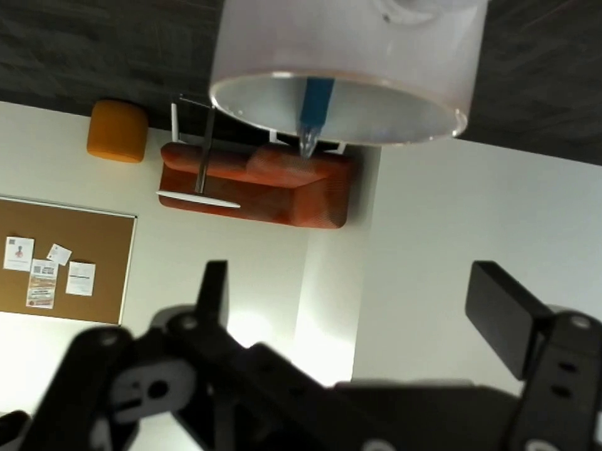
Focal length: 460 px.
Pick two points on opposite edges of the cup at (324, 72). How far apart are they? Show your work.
Physical span ≈ 8.6 cm
Edges: (212, 72), (476, 72)
Span in pixels = 476 - 212 = 264 px
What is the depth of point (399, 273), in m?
3.10
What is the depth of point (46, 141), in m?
4.44
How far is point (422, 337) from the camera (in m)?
3.13
